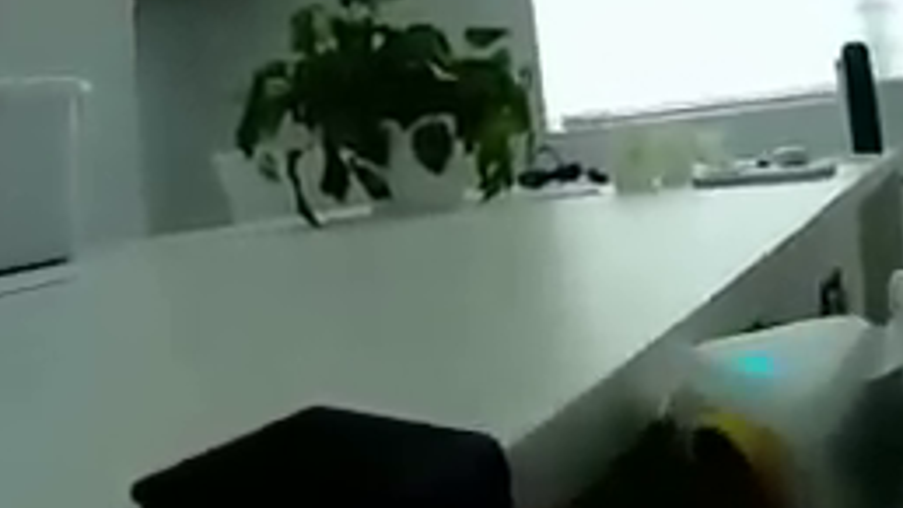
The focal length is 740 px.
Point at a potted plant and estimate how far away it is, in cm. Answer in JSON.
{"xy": [372, 89], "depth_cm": 95.2}
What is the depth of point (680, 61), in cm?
242.6
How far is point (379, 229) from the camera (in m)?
0.737
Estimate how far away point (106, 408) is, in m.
0.191
